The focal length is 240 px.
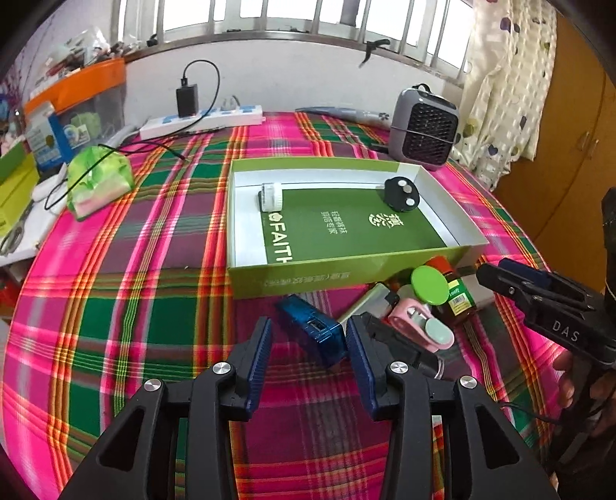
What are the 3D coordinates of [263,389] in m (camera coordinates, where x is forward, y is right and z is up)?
(0.124, -0.026, -0.075)

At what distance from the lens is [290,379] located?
0.427ft

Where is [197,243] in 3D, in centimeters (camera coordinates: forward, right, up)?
(18.9, -9.5, 1.5)

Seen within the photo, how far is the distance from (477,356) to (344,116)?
0.516m

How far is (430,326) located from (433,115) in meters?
0.318

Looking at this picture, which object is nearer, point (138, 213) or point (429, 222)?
point (138, 213)

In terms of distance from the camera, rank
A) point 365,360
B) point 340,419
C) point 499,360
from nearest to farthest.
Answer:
point 365,360, point 340,419, point 499,360

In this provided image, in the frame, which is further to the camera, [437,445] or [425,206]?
[425,206]

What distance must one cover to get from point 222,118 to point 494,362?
0.526m

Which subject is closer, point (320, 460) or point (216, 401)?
point (216, 401)

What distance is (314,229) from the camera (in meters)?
0.212

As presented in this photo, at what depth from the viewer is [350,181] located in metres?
0.270

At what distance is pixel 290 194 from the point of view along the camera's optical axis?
244 mm

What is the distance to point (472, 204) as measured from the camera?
11.93 inches

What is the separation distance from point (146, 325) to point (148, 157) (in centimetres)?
29.4

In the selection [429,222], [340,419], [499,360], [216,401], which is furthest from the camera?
[429,222]

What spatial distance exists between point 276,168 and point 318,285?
0.143 meters

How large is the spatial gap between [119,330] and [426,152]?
1.446 feet

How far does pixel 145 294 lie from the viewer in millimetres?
151

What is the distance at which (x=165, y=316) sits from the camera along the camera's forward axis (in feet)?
0.470

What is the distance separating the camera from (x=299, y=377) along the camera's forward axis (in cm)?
13.1

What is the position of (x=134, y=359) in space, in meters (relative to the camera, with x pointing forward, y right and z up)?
(0.118, -0.117, -0.066)

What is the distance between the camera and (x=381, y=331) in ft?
0.417
